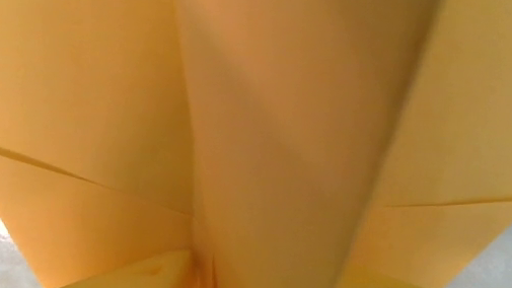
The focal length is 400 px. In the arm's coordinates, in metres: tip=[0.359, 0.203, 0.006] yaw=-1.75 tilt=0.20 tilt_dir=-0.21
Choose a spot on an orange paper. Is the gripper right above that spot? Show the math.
Orange paper: pixel (364, 20)
Where the gripper would land: (240, 267)
Offset right in the image ≈ 0.022 m
Offset up in the image ≈ 0.057 m
Image right, in the arm's axes = (cos(yaw), sin(yaw)) = (cos(-1.75), sin(-1.75)) = (-0.178, -0.984)
Image up, in the arm's axes = (-sin(yaw), cos(yaw)) = (0.984, -0.178)
Move = offset right × image right + offset up × image up = 0.022 × (-0.178, -0.984) + 0.057 × (0.984, -0.178) = (0.052, -0.032) m
New position = tip + move = (0.359, 0.203) + (0.052, -0.032) = (0.411, 0.171) m
Distance to move = √(0.052² + (-0.032)²) = 0.061 m
Lined up (within 0.02 m)? 0.061 ≥ 0.02, so no
